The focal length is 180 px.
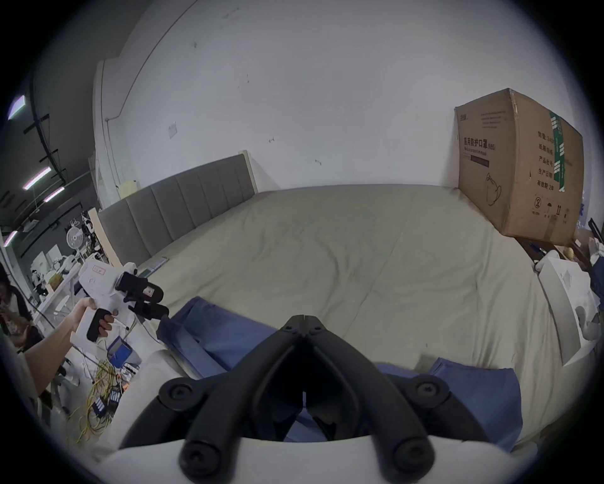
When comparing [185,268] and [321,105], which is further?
[321,105]

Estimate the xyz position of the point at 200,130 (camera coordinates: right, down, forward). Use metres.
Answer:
(-1.019, -1.128, 1.391)

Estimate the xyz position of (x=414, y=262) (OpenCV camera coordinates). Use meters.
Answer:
(0.266, 0.049, 0.367)

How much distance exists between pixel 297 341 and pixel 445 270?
0.406 metres

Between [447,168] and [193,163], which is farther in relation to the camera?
[193,163]

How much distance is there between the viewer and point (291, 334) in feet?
0.279

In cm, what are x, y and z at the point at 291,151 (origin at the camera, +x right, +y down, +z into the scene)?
(-7.3, -65.7, 118.5)

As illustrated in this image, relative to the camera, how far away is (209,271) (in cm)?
50.6

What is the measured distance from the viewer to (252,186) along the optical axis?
1.414 meters

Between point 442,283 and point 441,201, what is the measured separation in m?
0.571

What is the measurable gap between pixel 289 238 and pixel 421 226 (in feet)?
1.448

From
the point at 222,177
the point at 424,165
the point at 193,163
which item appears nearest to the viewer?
the point at 424,165

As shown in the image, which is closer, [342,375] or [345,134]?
[342,375]

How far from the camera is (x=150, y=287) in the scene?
261 millimetres

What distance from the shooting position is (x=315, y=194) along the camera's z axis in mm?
1010

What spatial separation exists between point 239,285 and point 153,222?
738 millimetres

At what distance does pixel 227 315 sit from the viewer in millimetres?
322

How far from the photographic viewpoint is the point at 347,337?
257 millimetres

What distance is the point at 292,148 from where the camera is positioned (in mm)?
1175

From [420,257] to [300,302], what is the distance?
0.307 m

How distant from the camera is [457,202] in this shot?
0.615 m

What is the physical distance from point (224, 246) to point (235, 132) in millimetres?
1174

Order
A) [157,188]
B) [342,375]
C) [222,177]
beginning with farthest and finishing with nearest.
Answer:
[222,177] → [157,188] → [342,375]
